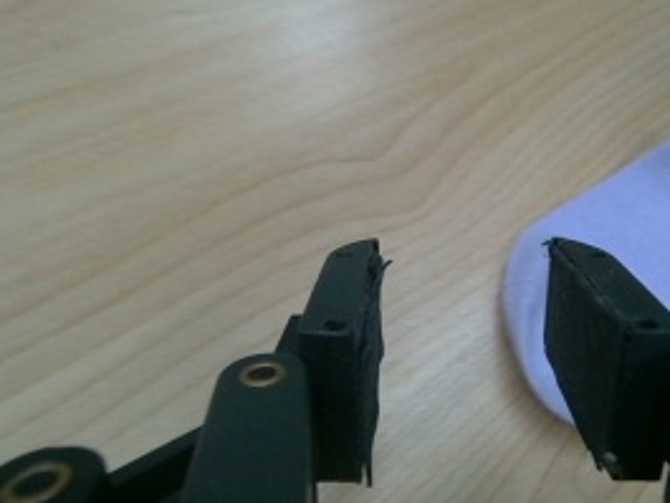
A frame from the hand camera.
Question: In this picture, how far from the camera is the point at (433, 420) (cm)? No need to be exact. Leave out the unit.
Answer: 14

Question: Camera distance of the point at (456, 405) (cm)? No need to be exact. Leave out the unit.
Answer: 14

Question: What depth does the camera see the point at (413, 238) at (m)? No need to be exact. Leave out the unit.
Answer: 0.17

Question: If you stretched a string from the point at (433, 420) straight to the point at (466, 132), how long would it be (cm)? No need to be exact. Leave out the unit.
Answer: 11

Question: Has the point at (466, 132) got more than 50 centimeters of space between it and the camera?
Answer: No.

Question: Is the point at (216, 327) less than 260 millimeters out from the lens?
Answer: Yes.

